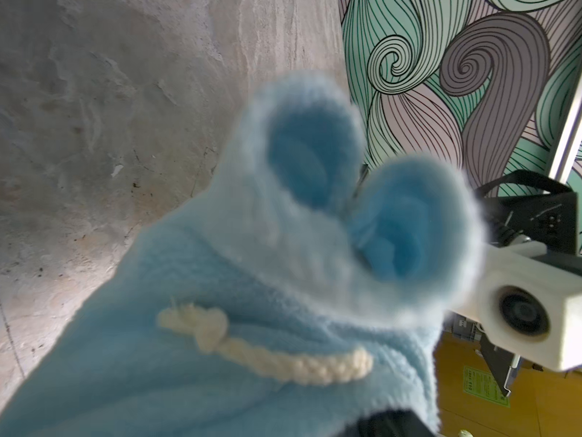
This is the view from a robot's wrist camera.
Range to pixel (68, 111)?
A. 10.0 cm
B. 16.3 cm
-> B
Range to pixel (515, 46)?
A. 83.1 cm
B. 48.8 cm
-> B
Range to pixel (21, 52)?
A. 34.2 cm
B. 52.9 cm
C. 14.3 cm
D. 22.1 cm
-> C
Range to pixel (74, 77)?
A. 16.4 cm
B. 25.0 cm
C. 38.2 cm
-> A
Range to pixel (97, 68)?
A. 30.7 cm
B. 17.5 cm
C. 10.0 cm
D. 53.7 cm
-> B
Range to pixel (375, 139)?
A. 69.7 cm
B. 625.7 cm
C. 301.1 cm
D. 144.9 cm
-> A
